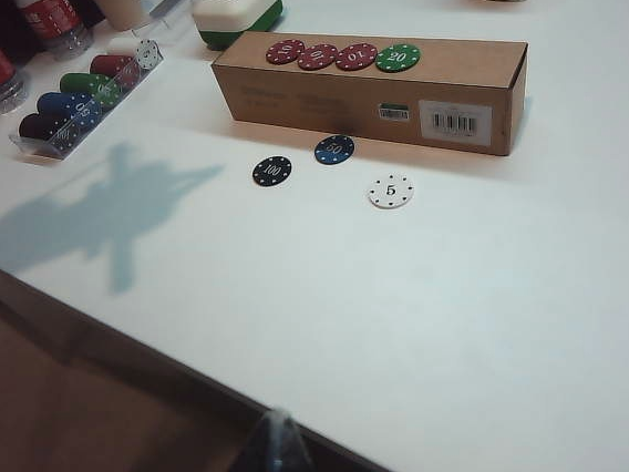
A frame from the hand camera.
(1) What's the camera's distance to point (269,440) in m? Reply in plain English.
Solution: Somewhere near 0.091 meters.
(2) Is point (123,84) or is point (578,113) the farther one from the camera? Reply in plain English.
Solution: I think point (123,84).
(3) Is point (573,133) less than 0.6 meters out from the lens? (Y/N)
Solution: Y.
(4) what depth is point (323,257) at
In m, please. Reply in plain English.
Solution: It's about 0.400 meters away.
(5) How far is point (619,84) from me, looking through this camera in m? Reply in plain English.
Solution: I'd estimate 0.442 meters.
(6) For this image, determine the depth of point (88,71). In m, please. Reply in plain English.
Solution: Around 0.715 meters.
